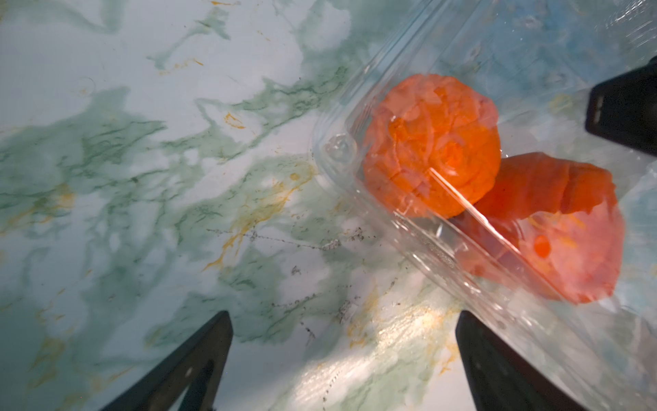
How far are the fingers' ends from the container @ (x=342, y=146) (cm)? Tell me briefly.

Looks like 9.5 cm.

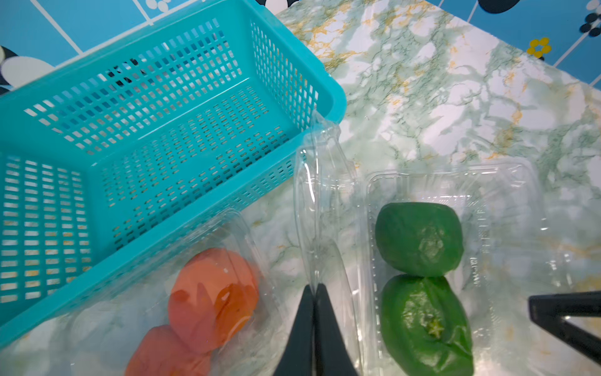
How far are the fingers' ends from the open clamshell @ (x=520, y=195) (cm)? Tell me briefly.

Looks like 28.9 cm.

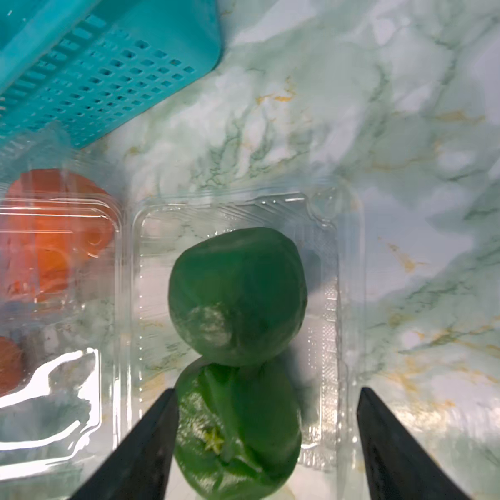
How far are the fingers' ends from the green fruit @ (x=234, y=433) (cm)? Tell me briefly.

Looks like 5.0 cm.

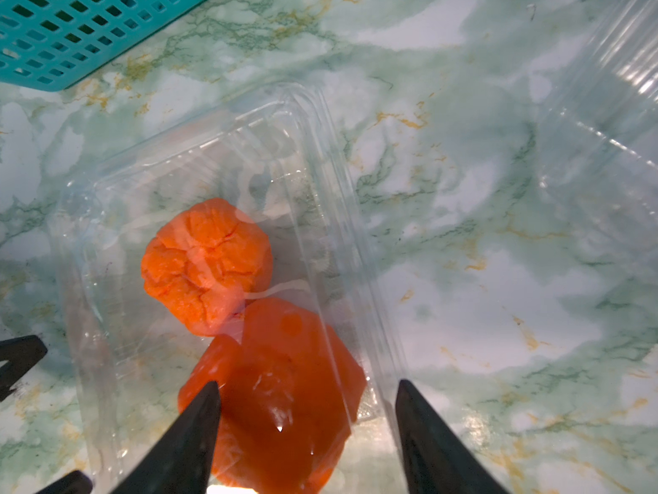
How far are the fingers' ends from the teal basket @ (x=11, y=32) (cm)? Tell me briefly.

Looks like 23.3 cm.

